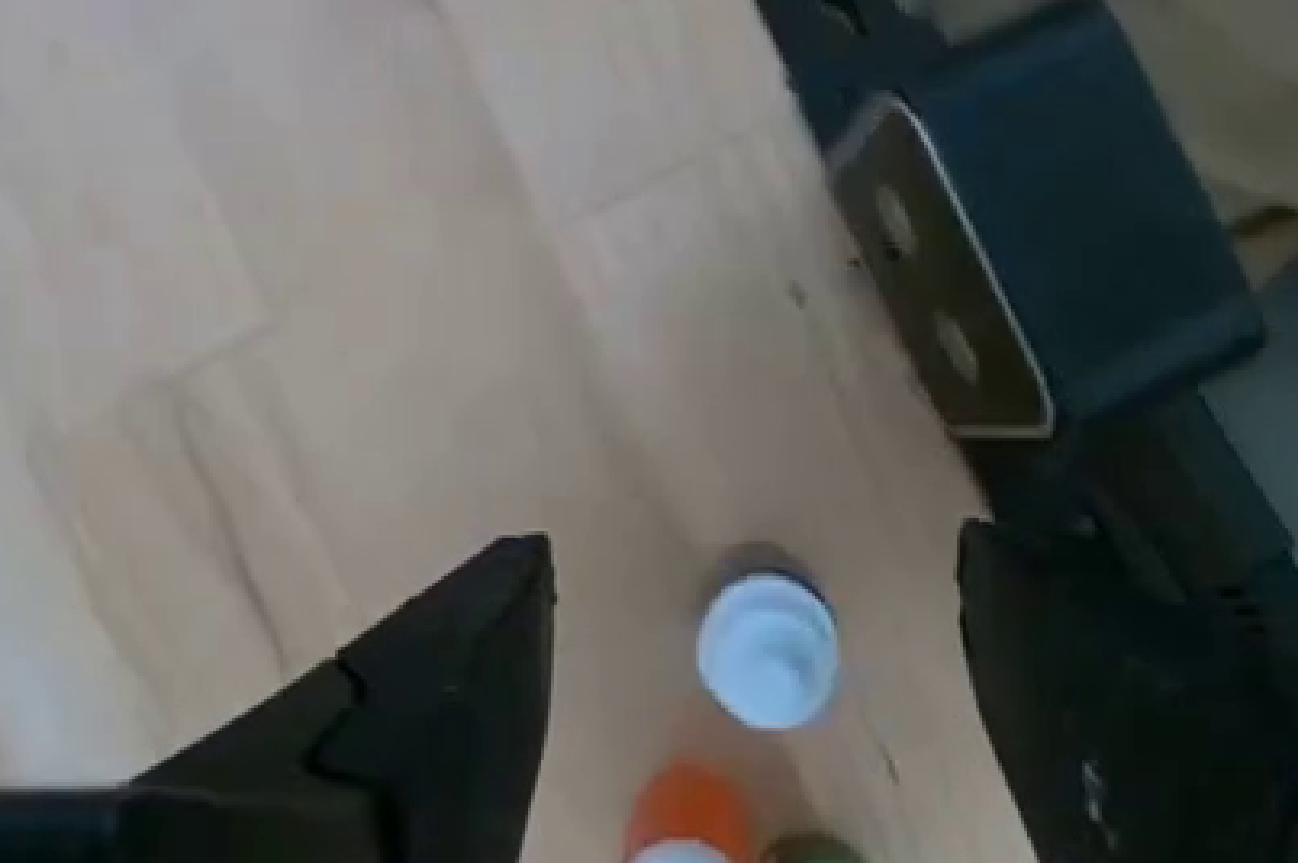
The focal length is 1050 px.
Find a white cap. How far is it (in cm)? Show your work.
Pixel: (768, 629)
Opposite edges: (697, 652), (839, 652)
Apparent size = 839 - 697 = 142 px
True size ~ 1.7 cm
Depth = focal length * true size / apparent size = 1050 * 1.7 / 142 = 12.6 cm
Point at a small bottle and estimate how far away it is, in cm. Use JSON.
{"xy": [690, 854], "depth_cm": 13.4}
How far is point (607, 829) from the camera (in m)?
0.163
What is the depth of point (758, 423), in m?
0.163
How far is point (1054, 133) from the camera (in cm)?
11.0
